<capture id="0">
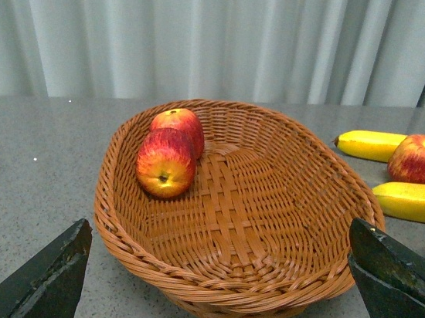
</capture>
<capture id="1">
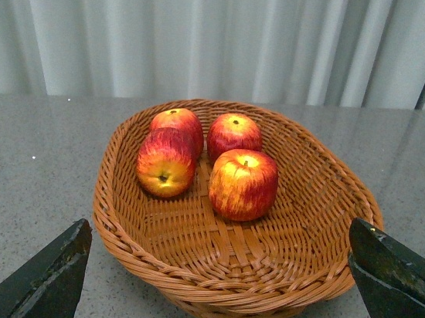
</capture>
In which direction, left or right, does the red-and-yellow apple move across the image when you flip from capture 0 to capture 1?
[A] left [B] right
B
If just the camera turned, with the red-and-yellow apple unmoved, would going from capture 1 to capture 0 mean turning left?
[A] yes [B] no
B
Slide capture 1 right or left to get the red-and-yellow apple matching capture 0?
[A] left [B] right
A
